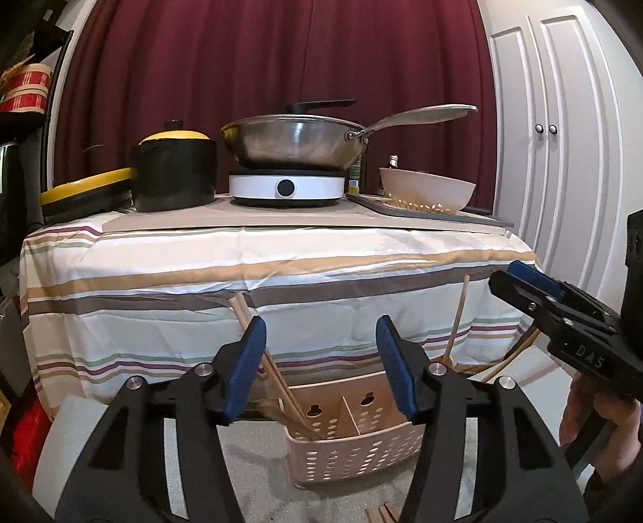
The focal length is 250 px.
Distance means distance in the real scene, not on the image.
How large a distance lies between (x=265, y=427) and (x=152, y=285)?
255mm

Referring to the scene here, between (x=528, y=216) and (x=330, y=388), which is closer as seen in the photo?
(x=330, y=388)

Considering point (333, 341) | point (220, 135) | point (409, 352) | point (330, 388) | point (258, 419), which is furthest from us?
point (220, 135)

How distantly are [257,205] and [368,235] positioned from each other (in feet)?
0.723

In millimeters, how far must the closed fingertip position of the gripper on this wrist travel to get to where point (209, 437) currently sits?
86

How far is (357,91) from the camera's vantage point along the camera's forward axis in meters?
0.724

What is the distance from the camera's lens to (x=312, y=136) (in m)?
0.379

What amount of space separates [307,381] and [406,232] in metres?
0.317

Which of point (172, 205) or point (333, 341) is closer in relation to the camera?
point (333, 341)

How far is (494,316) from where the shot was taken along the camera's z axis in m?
0.441

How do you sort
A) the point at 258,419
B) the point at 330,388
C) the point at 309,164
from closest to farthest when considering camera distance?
the point at 330,388 → the point at 258,419 → the point at 309,164

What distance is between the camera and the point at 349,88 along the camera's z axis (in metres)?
0.714

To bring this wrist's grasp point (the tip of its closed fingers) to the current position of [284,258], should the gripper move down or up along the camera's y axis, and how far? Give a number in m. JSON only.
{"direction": "up", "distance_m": 0.037}

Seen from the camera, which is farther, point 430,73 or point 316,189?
point 430,73

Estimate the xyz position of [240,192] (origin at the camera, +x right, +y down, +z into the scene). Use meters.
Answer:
(-0.154, -0.129, 0.438)

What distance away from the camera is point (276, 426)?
0.283 m

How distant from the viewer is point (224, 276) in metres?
0.316

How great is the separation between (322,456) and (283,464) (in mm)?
117

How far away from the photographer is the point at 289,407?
0.600ft

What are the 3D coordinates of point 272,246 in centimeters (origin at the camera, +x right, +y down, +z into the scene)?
(-7.1, -2.0, 35.1)

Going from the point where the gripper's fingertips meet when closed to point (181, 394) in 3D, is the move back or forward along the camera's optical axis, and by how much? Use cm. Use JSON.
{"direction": "back", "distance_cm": 6.5}

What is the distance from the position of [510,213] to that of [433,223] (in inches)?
26.98

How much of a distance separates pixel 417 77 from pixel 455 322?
0.942 metres

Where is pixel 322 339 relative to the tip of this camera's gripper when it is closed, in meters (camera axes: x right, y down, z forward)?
(0.001, 0.090, 0.247)

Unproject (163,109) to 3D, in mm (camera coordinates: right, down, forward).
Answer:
(-538, -513, 599)

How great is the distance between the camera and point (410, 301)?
384 mm

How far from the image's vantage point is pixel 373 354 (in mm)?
410
